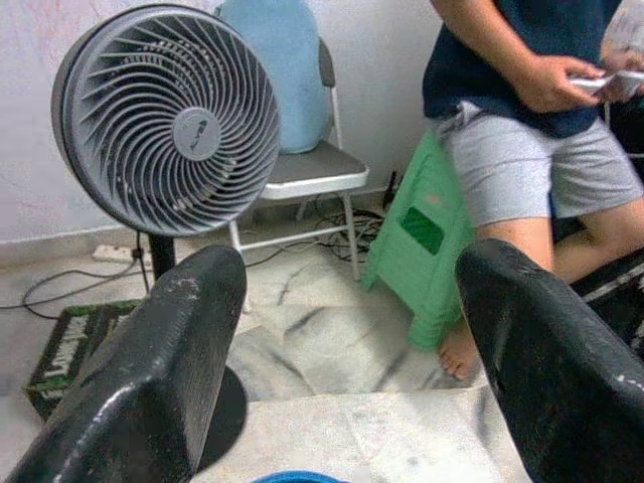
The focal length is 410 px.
Report the depth value at the point at column 363, row 276. Use a full sentence.
The image puts the point at column 363, row 276 at a depth of 1274 millimetres.
I'm wondering how far the point at column 363, row 276 is from the point at column 269, row 318. Use a full sentence.
From the point at column 269, row 318 to the point at column 363, row 276 it is 329 millimetres.
The point at column 477, row 174 — depth? Use a full sentence.
The camera is separated from the point at column 477, row 174 by 822 millimetres.
